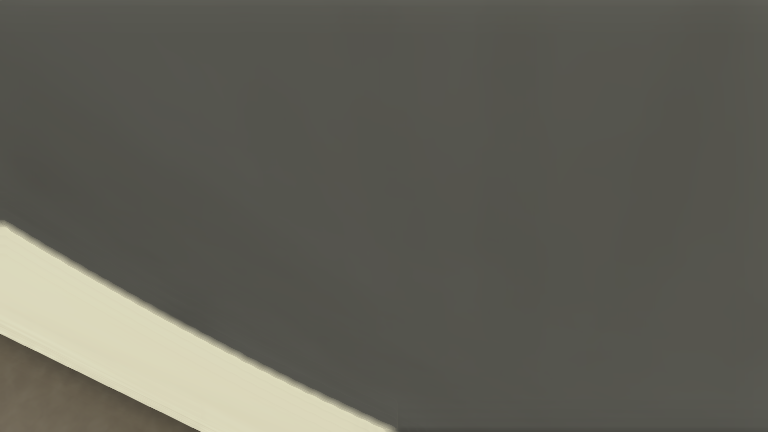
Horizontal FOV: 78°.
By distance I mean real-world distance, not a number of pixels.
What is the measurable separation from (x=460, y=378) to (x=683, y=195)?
20.0cm

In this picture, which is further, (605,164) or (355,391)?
(355,391)

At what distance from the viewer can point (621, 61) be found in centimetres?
8.8

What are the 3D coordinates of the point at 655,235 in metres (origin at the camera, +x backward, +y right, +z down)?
(-0.120, 0.069, 0.005)

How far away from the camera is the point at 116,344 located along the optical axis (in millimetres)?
37

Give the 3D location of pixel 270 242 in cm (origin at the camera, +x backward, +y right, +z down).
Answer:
(-22.5, -5.4, 1.3)

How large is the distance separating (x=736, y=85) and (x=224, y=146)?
0.482 ft

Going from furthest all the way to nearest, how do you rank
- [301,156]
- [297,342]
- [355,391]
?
[355,391] > [297,342] > [301,156]

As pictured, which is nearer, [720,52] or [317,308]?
[720,52]

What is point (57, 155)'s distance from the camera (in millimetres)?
244

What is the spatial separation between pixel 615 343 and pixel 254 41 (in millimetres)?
158

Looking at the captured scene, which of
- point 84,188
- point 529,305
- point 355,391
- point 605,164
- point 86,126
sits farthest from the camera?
point 355,391

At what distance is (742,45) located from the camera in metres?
0.078

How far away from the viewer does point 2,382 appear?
1.301m

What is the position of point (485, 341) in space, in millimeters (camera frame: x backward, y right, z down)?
(-219, 47, 58)

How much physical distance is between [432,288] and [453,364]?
0.286ft

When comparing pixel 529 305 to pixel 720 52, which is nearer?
pixel 720 52

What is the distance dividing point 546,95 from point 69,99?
18.3 cm

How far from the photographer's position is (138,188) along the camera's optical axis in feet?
0.775

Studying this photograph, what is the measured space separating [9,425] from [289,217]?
59.35 inches

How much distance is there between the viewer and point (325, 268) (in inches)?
8.83

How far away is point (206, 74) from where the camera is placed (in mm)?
140

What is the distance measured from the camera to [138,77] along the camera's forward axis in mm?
156
